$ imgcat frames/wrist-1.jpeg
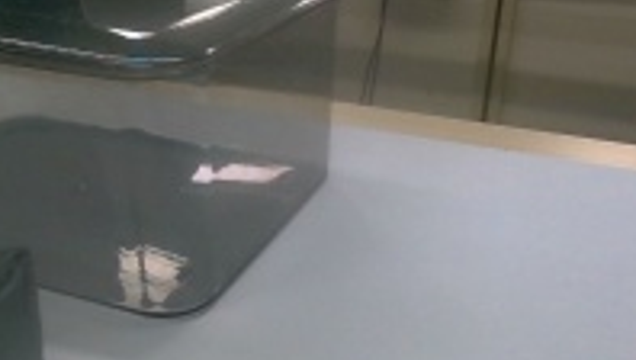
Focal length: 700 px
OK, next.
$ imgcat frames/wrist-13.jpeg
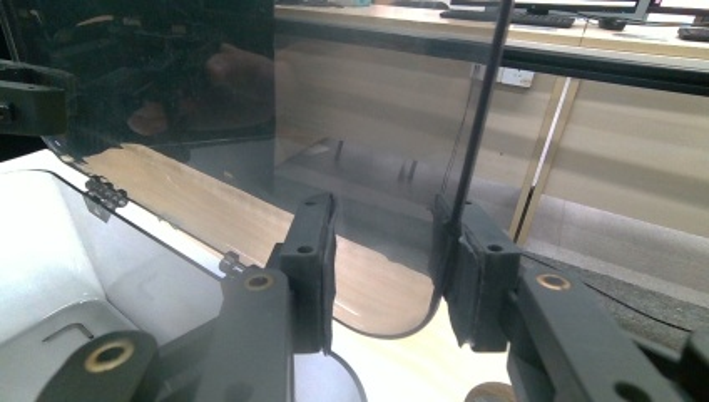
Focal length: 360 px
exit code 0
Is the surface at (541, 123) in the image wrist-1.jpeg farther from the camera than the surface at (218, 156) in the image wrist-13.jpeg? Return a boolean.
True
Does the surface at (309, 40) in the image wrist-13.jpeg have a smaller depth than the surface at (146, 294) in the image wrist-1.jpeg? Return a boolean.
True
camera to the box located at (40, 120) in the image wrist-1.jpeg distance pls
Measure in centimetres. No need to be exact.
24 centimeters
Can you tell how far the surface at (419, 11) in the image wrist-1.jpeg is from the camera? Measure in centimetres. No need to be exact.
151 centimeters
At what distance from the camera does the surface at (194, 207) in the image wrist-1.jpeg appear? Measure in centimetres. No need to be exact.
25 centimeters
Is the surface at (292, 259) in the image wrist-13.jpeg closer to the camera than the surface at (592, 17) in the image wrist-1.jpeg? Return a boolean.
True
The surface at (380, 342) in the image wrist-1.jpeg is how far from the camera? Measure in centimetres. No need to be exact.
25 centimeters
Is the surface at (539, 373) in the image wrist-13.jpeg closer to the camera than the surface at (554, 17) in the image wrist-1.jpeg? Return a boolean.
True
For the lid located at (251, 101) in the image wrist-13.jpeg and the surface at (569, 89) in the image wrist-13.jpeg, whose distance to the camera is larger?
The surface at (569, 89) in the image wrist-13.jpeg
